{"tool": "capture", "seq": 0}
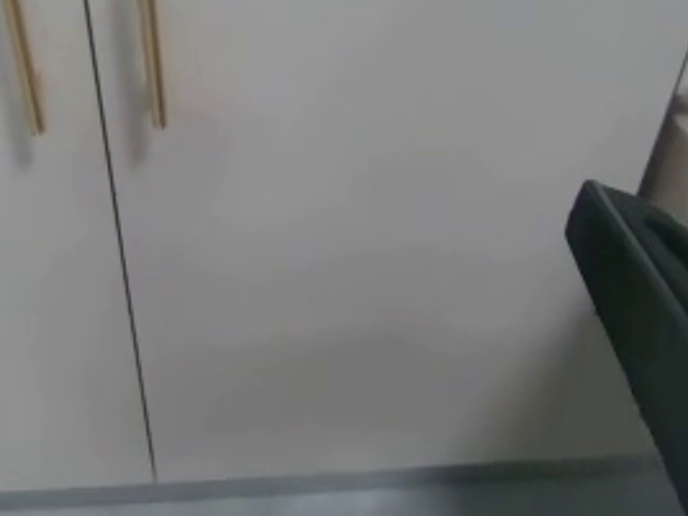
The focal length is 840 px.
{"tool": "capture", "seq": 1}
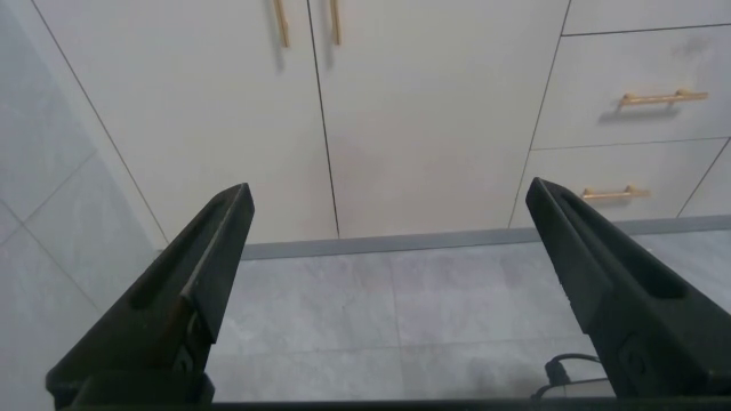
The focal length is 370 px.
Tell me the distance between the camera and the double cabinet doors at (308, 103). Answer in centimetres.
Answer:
66.2 centimetres
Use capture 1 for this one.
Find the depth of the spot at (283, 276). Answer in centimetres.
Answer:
95.5 centimetres
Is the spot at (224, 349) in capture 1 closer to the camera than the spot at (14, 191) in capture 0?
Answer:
no
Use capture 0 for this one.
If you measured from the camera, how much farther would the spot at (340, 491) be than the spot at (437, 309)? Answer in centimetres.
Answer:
26.5 centimetres
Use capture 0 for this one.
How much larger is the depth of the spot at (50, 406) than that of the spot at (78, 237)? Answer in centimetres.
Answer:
12.8 centimetres
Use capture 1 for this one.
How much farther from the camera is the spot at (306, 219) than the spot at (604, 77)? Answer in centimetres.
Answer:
18.0 centimetres
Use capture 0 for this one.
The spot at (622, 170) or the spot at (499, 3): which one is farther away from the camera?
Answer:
the spot at (622, 170)
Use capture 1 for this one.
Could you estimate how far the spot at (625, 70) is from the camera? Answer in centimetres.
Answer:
66.2 centimetres
